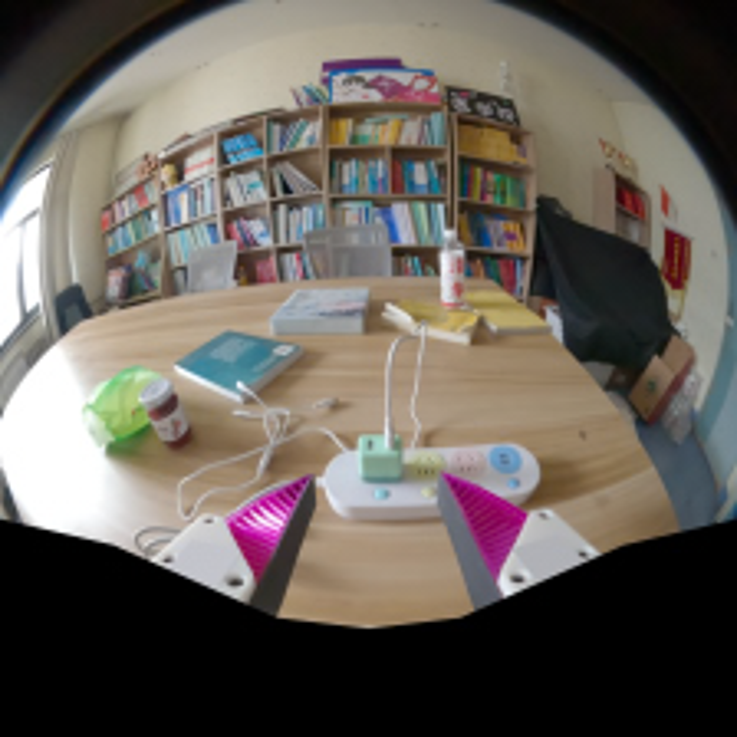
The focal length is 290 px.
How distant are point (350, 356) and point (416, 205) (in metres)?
1.55

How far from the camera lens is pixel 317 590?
19.5cm

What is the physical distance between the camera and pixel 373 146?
4.694ft

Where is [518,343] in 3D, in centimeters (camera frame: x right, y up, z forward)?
(32.5, 5.3, 56.8)

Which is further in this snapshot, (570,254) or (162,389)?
(570,254)

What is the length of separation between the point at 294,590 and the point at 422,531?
13.8cm

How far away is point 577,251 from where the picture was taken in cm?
146.4

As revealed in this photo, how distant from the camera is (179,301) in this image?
39.08 inches

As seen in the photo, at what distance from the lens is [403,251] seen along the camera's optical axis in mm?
1897

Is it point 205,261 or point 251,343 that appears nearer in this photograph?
point 251,343

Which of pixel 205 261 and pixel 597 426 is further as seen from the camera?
pixel 205 261

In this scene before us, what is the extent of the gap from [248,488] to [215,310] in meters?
0.71

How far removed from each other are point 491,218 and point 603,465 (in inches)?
76.30

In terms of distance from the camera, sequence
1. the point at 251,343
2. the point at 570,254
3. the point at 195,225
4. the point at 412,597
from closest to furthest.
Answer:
the point at 412,597, the point at 251,343, the point at 570,254, the point at 195,225

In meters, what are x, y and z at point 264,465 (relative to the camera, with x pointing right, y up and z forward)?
(-0.125, -0.117, 0.315)

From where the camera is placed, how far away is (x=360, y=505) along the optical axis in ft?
0.81

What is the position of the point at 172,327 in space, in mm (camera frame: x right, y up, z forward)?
(-617, 127, 743)

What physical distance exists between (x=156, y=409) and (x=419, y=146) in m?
1.95

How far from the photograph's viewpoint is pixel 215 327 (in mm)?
706

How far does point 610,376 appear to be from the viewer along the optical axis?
58.19 inches

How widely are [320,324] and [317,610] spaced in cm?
53.3

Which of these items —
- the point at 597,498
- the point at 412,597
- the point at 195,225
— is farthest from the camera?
the point at 195,225

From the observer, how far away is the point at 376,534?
0.25 m
